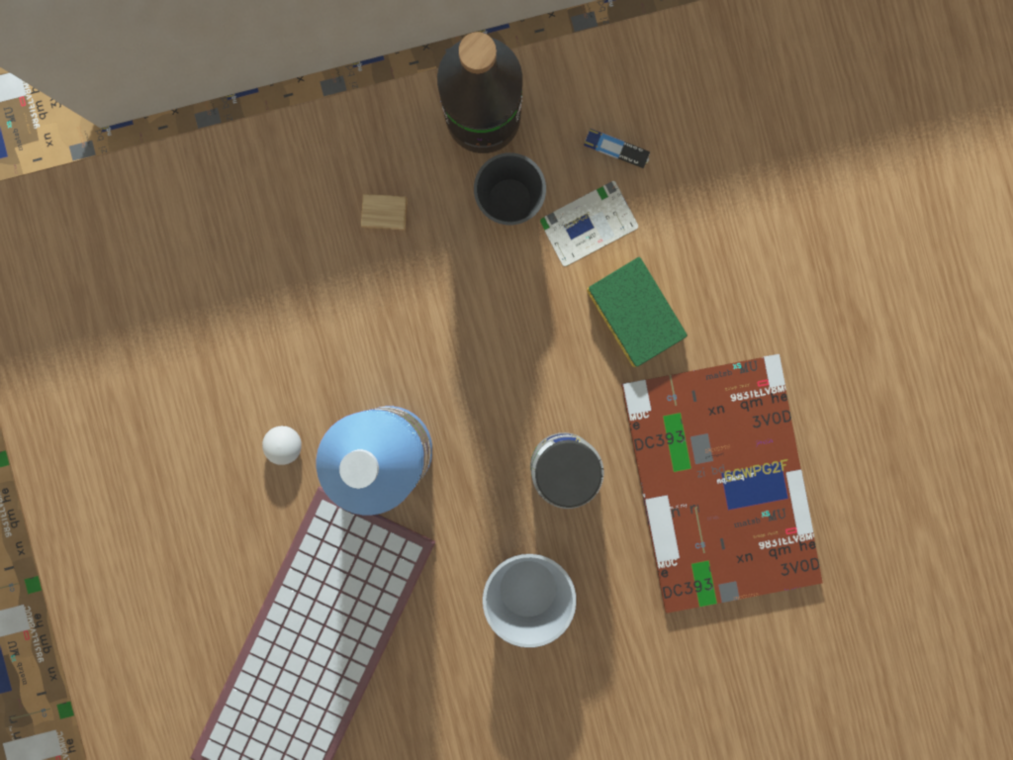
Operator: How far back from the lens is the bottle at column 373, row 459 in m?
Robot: 1.18 m or so.
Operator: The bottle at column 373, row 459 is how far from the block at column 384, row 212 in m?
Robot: About 0.37 m, straight-line.
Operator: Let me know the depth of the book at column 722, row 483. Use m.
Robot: Maybe 1.48 m.
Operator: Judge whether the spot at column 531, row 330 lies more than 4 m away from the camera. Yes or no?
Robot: no
